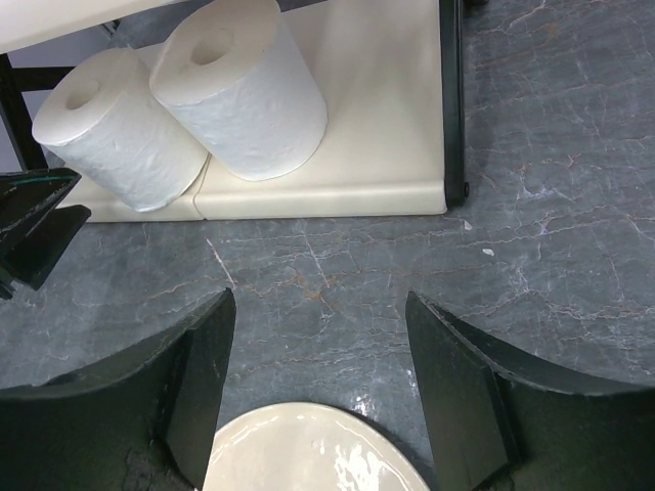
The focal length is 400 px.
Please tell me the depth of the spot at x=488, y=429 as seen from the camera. 7.8 centimeters
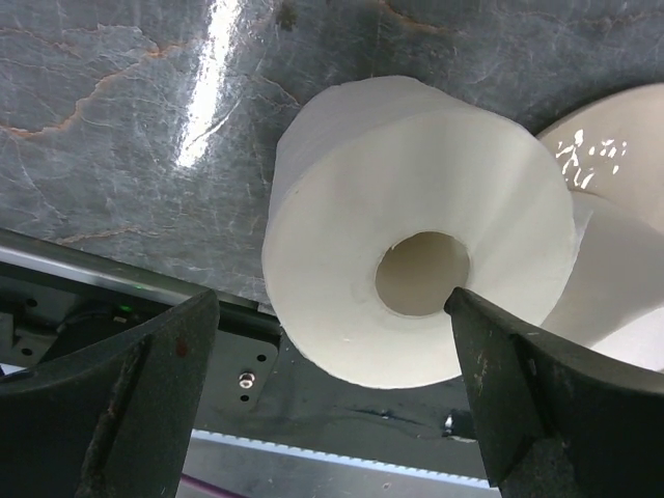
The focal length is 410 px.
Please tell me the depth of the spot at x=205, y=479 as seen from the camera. 34.6 centimeters
